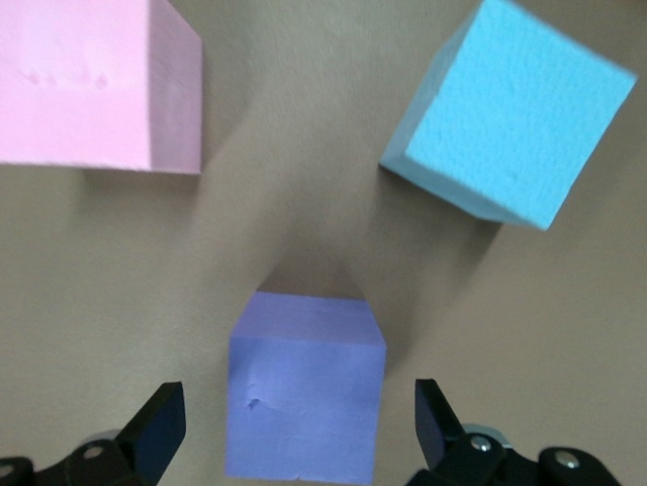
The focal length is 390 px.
do i go right to grab the light blue block at (511, 122)?
yes

Need the left-right offset of the pink block at (86, 85) wrt the fingertips. Measure in cm.
7.1 cm to the left

How far is the light blue block at (511, 122) from where the picture was taken in cm?
13.2 cm

gripper cam: up or down to line up with the pink block at (86, 85)?
up

How far away does the pink block at (86, 85) sit from the point where this was shot in cm?
13.2 cm

